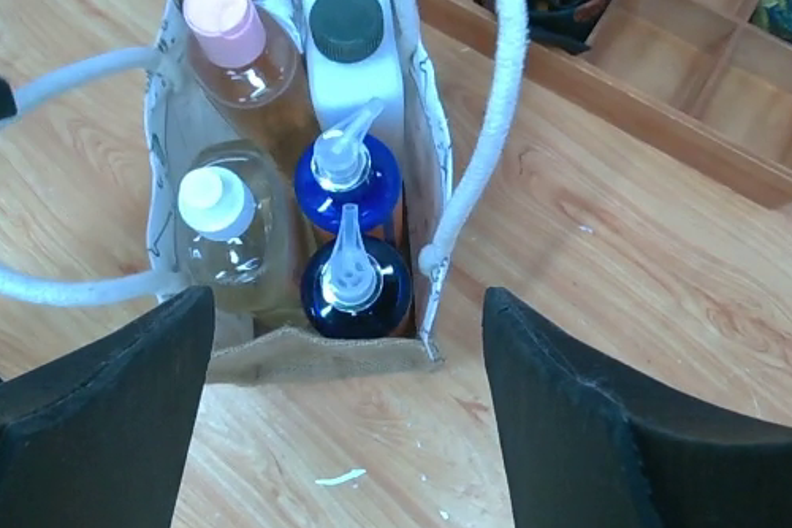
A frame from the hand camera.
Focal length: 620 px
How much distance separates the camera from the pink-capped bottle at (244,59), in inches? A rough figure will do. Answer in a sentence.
The pink-capped bottle at (244,59) lies at roughly 11 in from the camera.
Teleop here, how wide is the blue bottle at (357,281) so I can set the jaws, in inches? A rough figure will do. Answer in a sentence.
The true width of the blue bottle at (357,281) is 2 in.
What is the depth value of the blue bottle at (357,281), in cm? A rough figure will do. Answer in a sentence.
The camera is separated from the blue bottle at (357,281) by 26 cm.
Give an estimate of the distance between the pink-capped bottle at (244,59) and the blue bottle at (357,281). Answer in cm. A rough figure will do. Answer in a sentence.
The straight-line distance between the pink-capped bottle at (244,59) and the blue bottle at (357,281) is 12 cm.
